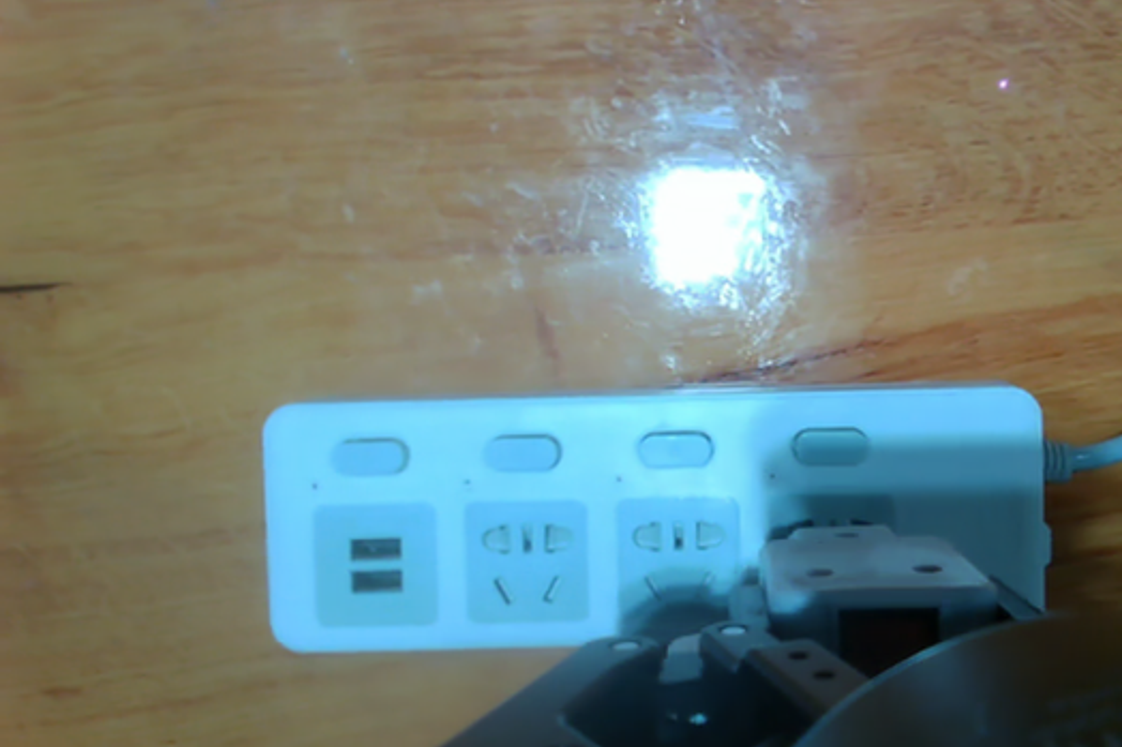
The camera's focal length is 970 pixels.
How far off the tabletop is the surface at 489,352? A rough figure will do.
around 0 cm
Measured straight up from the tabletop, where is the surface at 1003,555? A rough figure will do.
around 3 cm
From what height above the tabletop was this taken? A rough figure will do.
around 29 cm
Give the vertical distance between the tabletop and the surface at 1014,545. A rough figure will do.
around 3 cm
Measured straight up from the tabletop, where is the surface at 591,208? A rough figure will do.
around 0 cm
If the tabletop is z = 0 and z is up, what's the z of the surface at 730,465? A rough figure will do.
around 3 cm
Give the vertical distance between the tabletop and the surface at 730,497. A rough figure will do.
around 3 cm
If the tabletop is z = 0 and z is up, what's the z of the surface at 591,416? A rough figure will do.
around 3 cm
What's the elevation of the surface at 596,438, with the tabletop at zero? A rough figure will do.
around 3 cm
